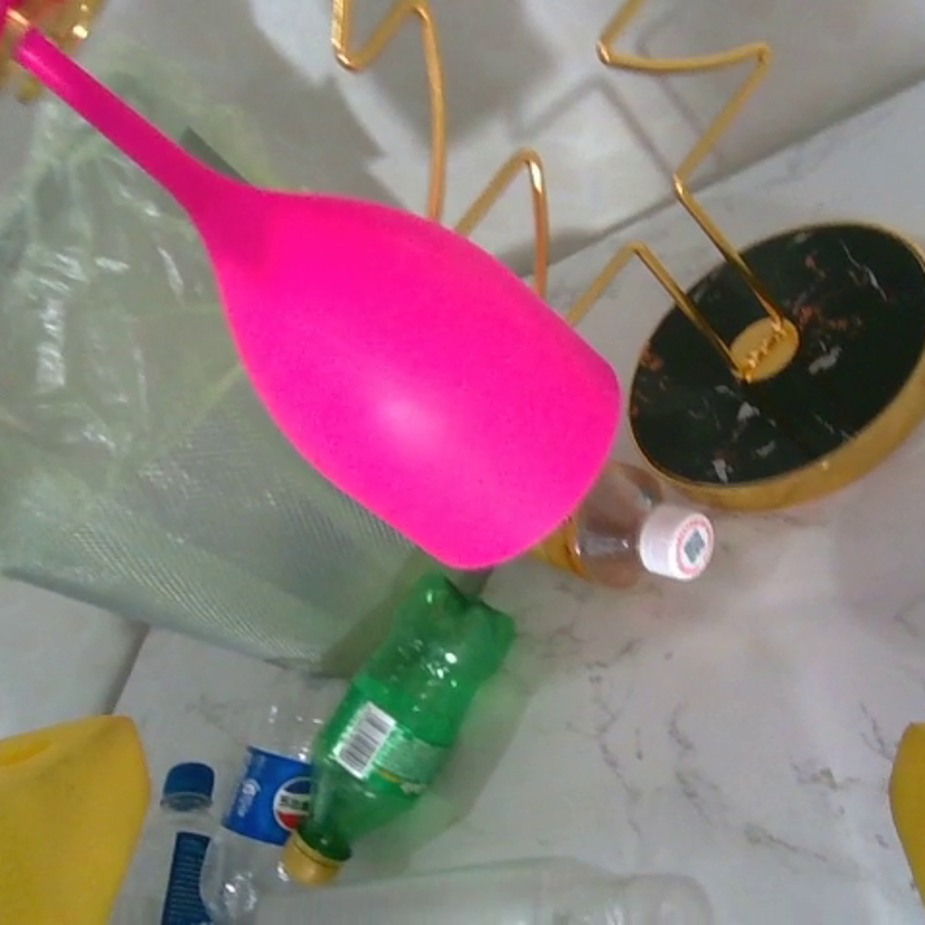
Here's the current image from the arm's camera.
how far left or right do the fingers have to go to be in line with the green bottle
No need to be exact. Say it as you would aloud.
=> Six centimetres to the left.
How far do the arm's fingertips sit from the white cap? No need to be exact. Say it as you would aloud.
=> Twenty-three centimetres.
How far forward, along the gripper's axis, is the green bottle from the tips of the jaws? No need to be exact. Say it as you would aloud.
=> Twenty centimetres.
